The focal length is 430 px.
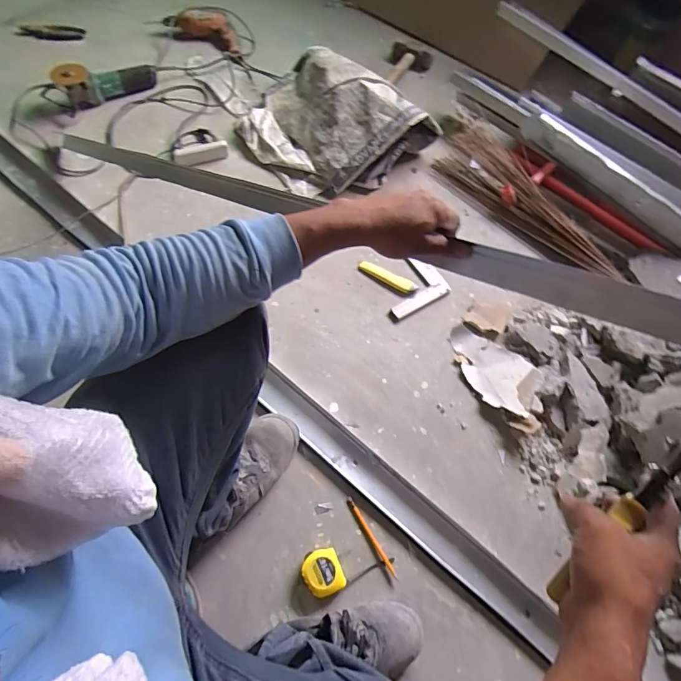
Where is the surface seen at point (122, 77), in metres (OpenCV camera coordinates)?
(-0.630, -0.761, 1.231)

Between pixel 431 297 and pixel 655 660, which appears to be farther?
pixel 431 297

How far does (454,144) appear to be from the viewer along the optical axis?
1.196 m

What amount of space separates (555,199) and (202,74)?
1125 mm

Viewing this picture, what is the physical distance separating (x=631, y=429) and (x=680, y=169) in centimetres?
76.2

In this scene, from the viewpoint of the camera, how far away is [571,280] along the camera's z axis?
417 millimetres

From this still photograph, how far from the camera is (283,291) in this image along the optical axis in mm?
996

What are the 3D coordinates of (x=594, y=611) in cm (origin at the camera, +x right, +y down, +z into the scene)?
(17.9, 19.1, 30.1)

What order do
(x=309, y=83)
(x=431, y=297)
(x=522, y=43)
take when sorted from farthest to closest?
(x=522, y=43) → (x=309, y=83) → (x=431, y=297)

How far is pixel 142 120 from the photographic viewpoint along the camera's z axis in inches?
49.15

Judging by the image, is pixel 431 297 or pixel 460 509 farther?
pixel 431 297

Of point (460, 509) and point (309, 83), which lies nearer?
point (460, 509)

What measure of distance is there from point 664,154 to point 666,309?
1.069 m

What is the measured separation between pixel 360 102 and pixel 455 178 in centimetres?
33.5

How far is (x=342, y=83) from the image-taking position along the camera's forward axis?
1145 millimetres

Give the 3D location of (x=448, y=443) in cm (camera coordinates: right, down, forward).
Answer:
(22.1, 21.1, 87.0)

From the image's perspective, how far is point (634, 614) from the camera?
0.959 ft

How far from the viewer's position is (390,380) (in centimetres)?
92.5

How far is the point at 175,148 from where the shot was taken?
1193mm

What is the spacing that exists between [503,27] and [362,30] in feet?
1.566

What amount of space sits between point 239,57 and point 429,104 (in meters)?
0.633

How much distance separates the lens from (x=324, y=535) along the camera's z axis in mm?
787

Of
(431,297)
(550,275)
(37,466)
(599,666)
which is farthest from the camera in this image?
(431,297)
